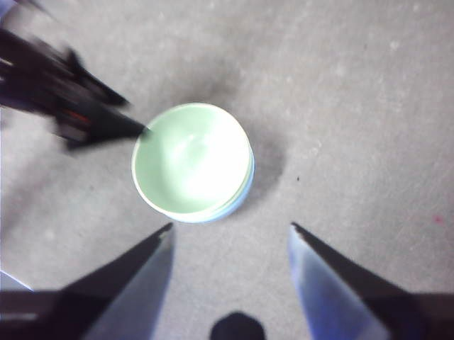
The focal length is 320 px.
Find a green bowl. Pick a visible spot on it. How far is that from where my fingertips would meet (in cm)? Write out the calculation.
Where the fingertips would meet: at (232, 230), depth ≈ 13.4 cm
Green bowl: at (191, 163), depth ≈ 42.7 cm
Ahead = object depth − fingertip depth = 42.7 − 13.4 = 29.3 cm
Right of the fingertips ≈ -5.4 cm
Down from the fingertips ≈ -3.3 cm
Total distance = √(ahead² + right² + down²) = √(29.3² + (-5.4)² + (-3.3)²) = 30.0 cm
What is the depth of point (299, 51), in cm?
49.9
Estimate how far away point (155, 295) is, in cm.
10.6
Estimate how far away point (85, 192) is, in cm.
47.4
